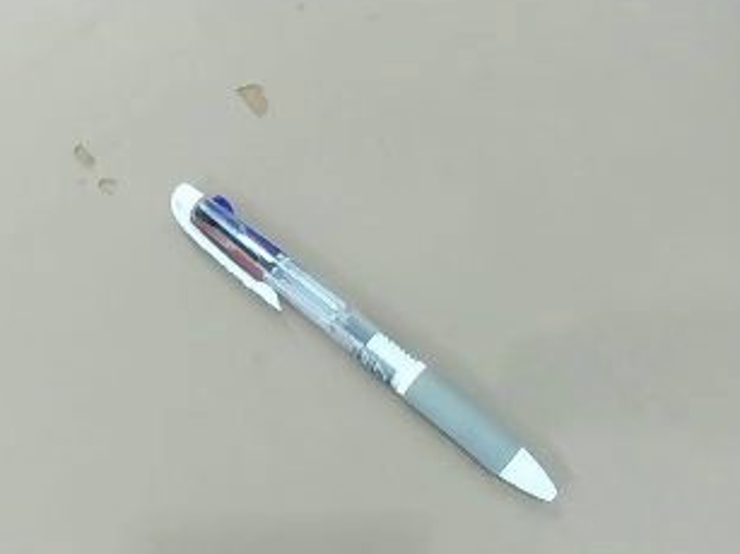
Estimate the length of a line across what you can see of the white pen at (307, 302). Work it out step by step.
Actual size ≈ 14.1 cm
Edges: (174, 192), (547, 500)
Size in the image = √((547 - 174)² + (500 - 192)²) = 484 px
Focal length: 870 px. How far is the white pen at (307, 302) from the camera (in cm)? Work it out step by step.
Depth = focal length × actual size / size in the image = 870 × 14.1 / 484 = 25.3 cm
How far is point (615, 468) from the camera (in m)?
0.237
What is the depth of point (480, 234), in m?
0.249
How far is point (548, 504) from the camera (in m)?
0.238
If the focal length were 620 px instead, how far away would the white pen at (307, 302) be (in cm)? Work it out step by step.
Depth = focal length × actual size / size in the image = 620 × 14.1 / 484 = 18.1 cm
